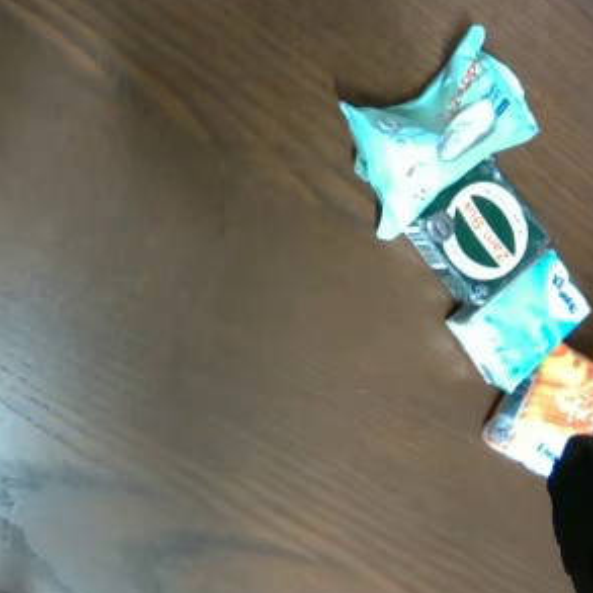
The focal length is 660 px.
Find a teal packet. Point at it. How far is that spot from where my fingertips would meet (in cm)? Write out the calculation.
Where the fingertips would meet: pixel (223, 475), depth ≈ 9.5 cm
Teal packet: pixel (424, 138), depth ≈ 35.1 cm
Ahead = object depth - fingertip depth = 35.1 - 9.5 = 25.6 cm
Right of the fingertips ≈ 10.4 cm
Down from the fingertips ≈ -8.9 cm
Distance = √(ahead² + right² + down²) = √(25.6² + 10.4² + (-8.9)²) = 29.0 cm
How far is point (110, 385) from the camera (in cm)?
35.0
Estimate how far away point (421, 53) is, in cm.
39.3
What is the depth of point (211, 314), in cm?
36.2
